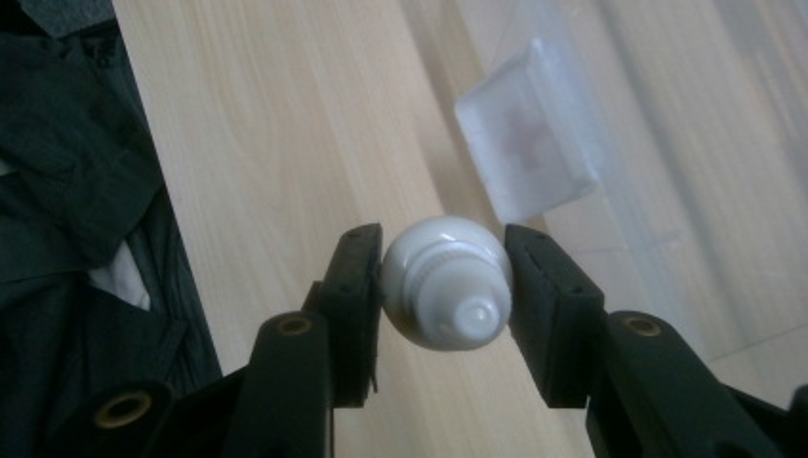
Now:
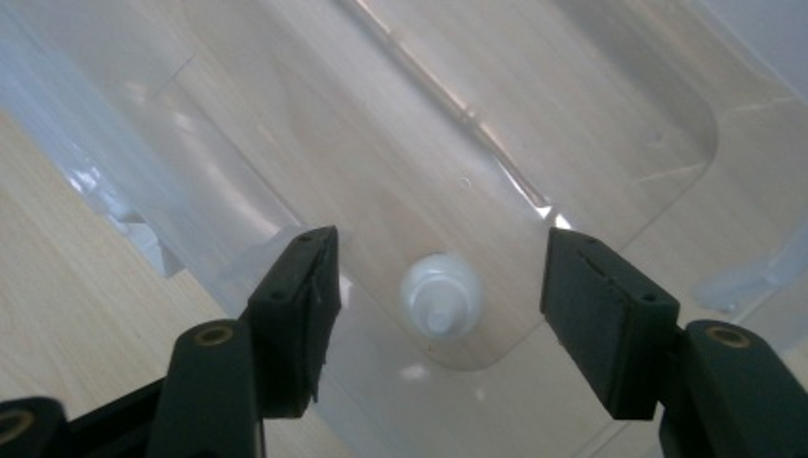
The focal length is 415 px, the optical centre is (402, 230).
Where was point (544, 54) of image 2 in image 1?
[764, 176]
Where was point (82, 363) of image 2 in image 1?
[325, 257]
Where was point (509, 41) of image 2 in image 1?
[743, 156]
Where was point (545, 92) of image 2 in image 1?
[755, 203]
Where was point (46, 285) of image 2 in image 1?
[322, 184]
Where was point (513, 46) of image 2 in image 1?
[744, 161]
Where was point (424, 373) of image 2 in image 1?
hidden
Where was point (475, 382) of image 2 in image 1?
hidden
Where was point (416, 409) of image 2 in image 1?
hidden
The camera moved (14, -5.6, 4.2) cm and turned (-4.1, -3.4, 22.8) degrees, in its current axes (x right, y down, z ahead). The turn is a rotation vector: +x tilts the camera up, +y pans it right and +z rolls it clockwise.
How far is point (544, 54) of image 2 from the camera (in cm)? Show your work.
In image 1: (764, 176)
Lens distortion: small
Without the rotation = (764, 176) rotated by (4.1, 3.4, -22.8) degrees = (759, -11)
Shift in x = 759 - 544 = 215 px
Pixels from centre = 759 - 402 = 357 px
Depth = (focal length · move right - pixels from centre · move ahead) / shift = (415 · 14 - 357 · 4.2) / 215 = (5810 - 1499.4) / 215 = 4310.6 / 215 = 20.0 cm
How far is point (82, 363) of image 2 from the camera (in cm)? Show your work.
In image 1: (325, 257)
Lens distortion: small
Without the rotation = (325, 257) rotated by (4.1, 3.4, -22.8) degrees = (360, 250)
Shift in x = 360 - 82 = 278 px
Pixels from centre = 360 - 402 = -42 px
Depth = (focal length · move right - pixels from centre · move ahead) / shift = (415 · 14 - (-42) · 4.2) / 278 = (5810 - (-176.4)) / 278 = 5986.4 / 278 = 21.5 cm
